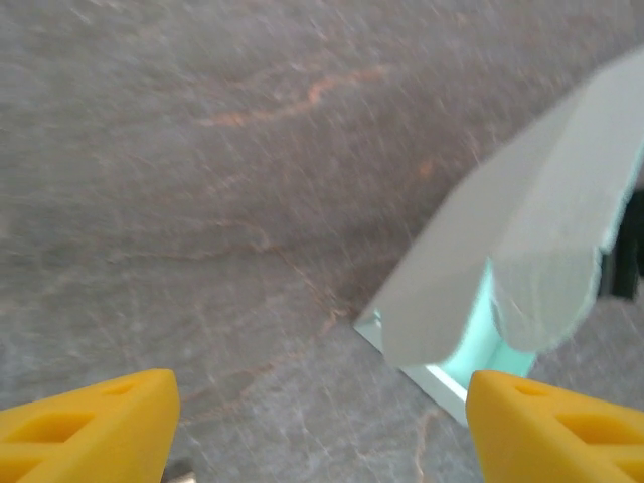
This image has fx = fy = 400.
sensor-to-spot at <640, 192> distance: 8 in
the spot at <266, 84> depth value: 13 in
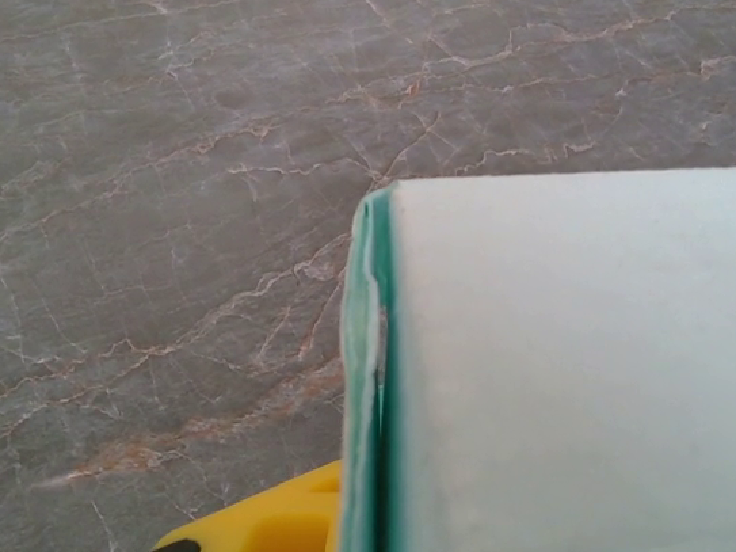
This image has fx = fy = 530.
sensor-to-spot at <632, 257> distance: 2 in
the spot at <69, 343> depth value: 7 in
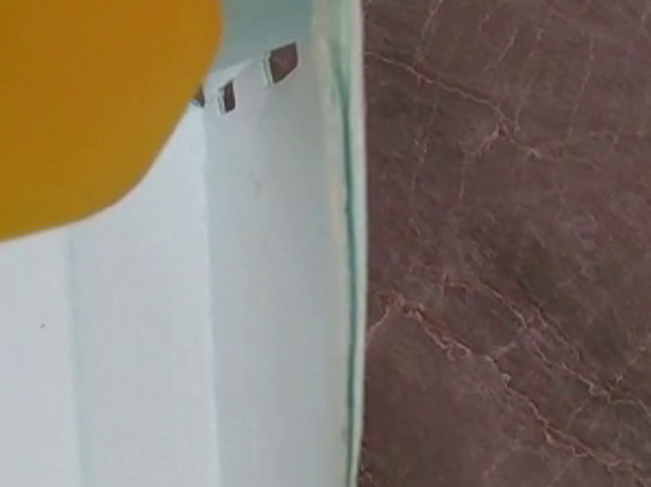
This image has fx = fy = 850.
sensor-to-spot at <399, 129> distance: 10 in
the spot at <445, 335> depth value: 10 in
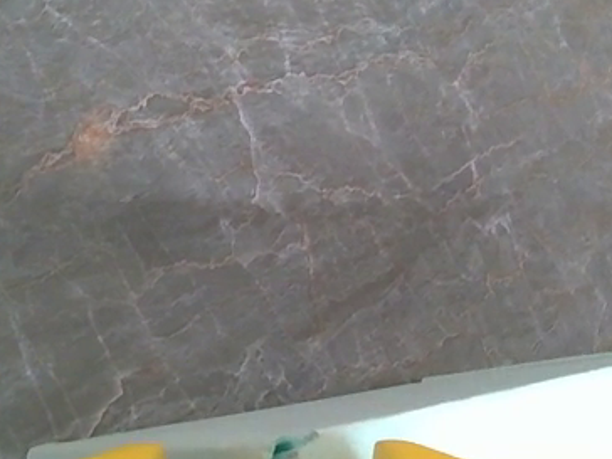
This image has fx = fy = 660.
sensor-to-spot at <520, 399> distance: 5 in
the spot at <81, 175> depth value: 8 in
